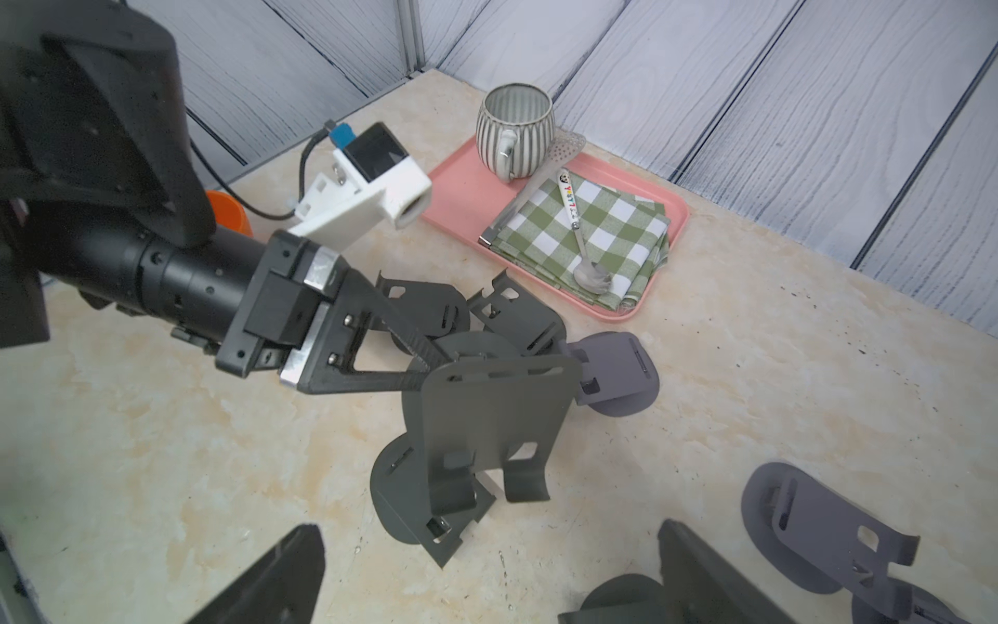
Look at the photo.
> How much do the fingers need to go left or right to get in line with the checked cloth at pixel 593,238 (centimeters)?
Right: 11.4 centimeters
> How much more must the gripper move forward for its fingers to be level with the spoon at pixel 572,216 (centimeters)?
Around 35.6 centimeters
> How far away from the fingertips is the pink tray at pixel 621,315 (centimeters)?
Around 29.9 centimeters
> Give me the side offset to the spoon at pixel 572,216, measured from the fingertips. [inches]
Right: 3.5 inches
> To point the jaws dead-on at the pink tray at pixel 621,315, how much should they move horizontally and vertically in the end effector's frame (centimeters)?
Right: 12.9 centimeters; down: 5.8 centimeters
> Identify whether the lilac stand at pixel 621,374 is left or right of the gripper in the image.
Right
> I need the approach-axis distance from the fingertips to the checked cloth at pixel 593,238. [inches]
Around 13.5 inches
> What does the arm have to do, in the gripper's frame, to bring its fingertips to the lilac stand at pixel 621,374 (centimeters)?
Right: 11.5 centimeters; down: 8.6 centimeters; forward: 20.5 centimeters
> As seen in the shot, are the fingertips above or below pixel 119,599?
Above
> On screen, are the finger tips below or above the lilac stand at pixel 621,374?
Below
